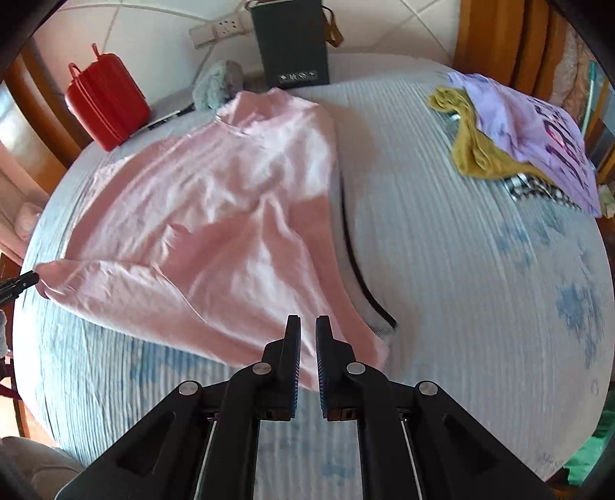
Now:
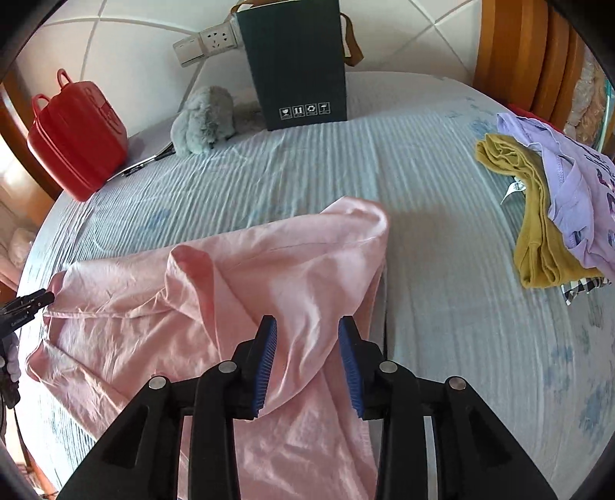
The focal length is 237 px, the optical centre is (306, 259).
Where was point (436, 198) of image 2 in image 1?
[389, 124]
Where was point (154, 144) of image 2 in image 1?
[175, 105]
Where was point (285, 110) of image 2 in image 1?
[283, 77]
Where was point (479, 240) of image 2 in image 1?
[421, 147]
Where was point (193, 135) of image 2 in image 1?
[213, 93]
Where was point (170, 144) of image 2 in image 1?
[191, 103]
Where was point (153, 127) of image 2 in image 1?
[172, 95]
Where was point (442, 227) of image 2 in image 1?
[392, 138]
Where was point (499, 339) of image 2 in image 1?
[441, 203]
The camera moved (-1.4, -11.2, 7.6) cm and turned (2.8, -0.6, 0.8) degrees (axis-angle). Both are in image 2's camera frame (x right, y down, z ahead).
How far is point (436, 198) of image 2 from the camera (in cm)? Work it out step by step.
Same point in image 1: (389, 124)
Lens distortion: too large to triangulate
Depth by eye: about 20.2 cm
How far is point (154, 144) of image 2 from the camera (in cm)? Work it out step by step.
Same point in image 1: (175, 105)
Lens distortion: too large to triangulate
Depth by eye: about 34.1 cm
